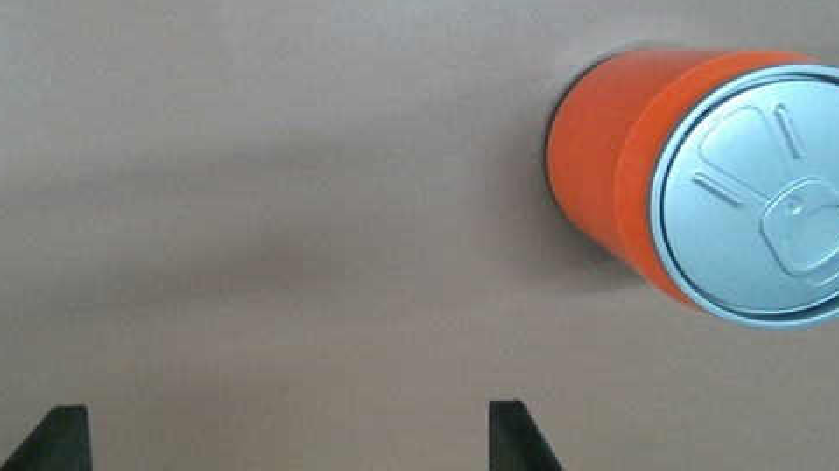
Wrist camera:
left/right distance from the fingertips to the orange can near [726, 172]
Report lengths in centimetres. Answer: 25 cm to the right.
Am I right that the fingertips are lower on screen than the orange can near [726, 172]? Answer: Yes.
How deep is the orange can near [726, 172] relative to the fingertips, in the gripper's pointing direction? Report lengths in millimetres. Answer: 246 mm.
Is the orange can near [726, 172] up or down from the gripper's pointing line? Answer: Up.
